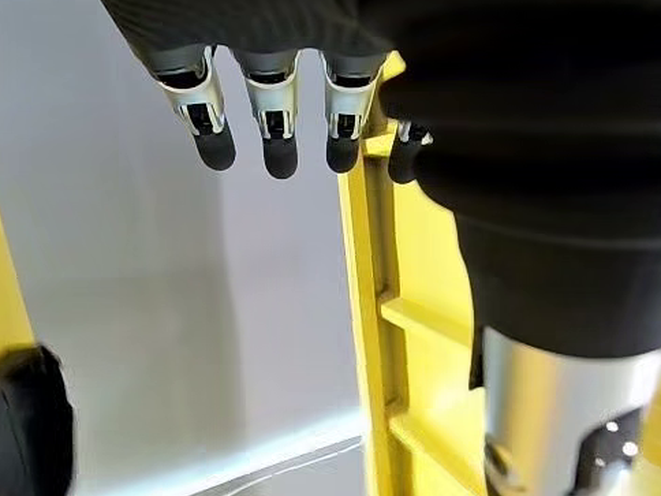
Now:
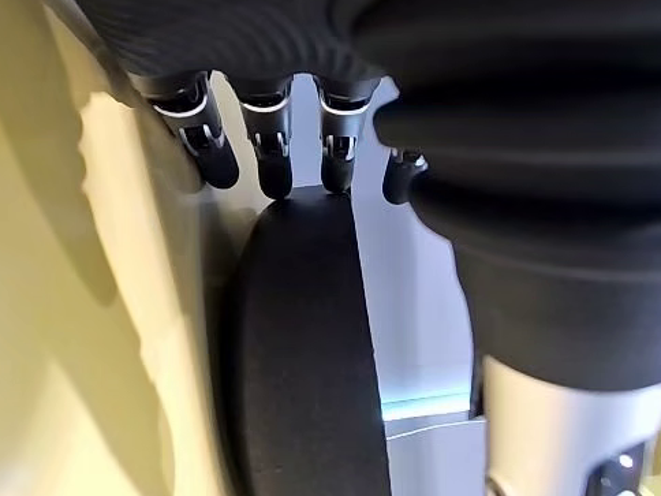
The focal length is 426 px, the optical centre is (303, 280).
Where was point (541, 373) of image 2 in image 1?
on the gripper
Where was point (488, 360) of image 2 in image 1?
on the gripper
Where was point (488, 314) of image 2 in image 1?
on the gripper
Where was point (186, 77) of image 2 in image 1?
on the gripper
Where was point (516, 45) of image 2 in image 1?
on the gripper
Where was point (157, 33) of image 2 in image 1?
on the gripper
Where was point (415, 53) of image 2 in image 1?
on the gripper
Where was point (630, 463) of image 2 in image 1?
on the gripper
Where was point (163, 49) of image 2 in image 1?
on the gripper
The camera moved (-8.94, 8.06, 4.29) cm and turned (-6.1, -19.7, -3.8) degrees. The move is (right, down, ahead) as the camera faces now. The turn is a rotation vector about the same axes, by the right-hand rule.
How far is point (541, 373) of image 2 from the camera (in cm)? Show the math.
Same point in image 1: it moves with the camera, so can't triangulate
Depth by eye ≈ 6.1 cm
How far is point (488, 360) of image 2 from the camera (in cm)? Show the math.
Same point in image 1: it moves with the camera, so can't triangulate
Depth by eye ≈ 6.7 cm
